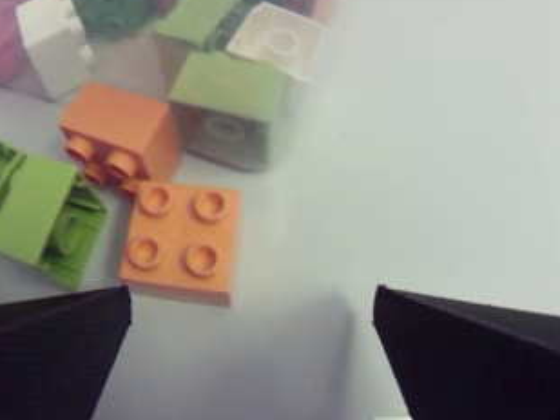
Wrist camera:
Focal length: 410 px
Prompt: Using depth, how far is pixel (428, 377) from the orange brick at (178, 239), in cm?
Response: Somewhere around 7.4 cm.

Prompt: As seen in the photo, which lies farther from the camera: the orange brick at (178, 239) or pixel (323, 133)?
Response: Pixel (323, 133).

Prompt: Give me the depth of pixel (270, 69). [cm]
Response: The camera is 9.8 cm from pixel (270, 69).

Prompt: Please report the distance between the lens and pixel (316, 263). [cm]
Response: I'd estimate 13.4 cm.

